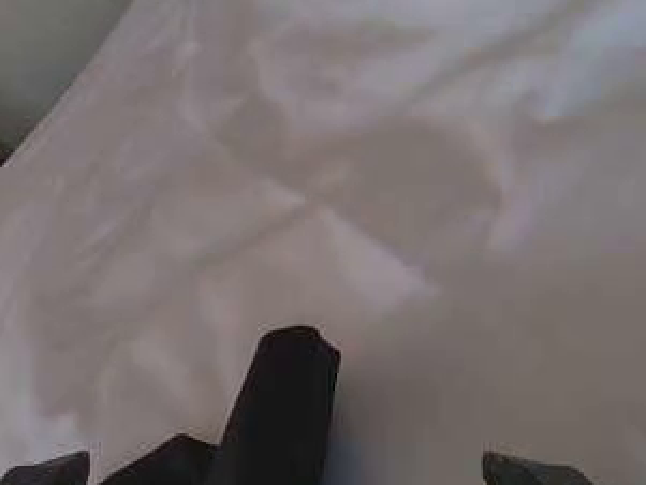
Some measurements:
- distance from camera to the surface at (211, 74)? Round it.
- I'd estimate 65 cm.
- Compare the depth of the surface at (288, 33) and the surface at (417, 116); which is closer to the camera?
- I'd say the surface at (417, 116).
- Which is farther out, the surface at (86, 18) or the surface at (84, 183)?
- The surface at (86, 18) is farther.
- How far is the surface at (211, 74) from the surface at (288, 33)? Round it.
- 9 cm
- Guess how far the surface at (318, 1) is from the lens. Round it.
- Roughly 57 cm from the viewpoint.
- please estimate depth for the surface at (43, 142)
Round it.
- That's 110 cm.
